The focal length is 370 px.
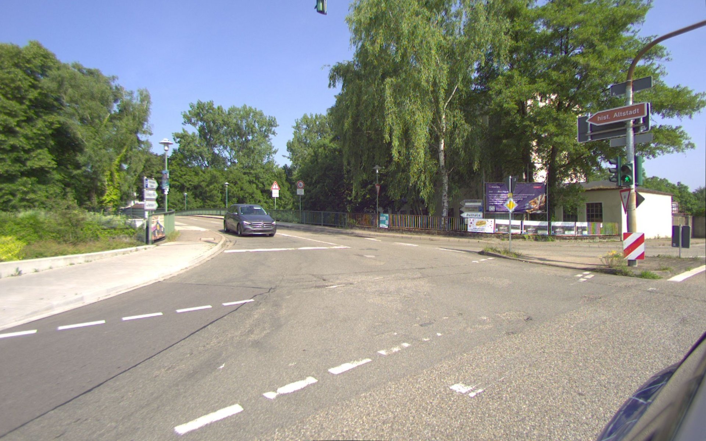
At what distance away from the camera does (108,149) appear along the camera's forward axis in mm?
38974

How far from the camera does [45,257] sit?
8.20 m

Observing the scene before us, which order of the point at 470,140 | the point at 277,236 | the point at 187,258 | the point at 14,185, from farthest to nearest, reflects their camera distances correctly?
1. the point at 14,185
2. the point at 470,140
3. the point at 277,236
4. the point at 187,258

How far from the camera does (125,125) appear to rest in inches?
1493

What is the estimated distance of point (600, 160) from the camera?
74.0 feet

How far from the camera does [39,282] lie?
6.65 m

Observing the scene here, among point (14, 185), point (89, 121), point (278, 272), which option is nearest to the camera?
point (278, 272)

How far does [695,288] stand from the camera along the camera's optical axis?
776 centimetres

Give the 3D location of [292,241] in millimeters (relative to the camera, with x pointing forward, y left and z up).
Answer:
(15580, 2395, -1047)

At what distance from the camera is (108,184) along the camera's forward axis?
121 ft

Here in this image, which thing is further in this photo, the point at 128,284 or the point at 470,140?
the point at 470,140

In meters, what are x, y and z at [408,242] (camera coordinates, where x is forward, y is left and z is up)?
(16.83, -2.78, -1.17)

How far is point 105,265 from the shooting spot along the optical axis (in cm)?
840

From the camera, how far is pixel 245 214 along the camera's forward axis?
1787cm

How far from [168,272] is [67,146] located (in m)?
44.0

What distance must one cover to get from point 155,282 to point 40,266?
9.28 ft

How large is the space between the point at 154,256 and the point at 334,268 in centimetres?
489

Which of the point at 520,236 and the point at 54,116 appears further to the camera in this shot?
the point at 54,116

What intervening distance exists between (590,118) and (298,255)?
9.73 metres

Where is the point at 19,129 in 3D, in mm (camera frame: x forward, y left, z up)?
(32198, 29001, 7357)

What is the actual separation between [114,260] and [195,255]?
1913 mm

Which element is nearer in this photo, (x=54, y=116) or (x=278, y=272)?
(x=278, y=272)

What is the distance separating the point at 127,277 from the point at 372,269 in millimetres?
5486
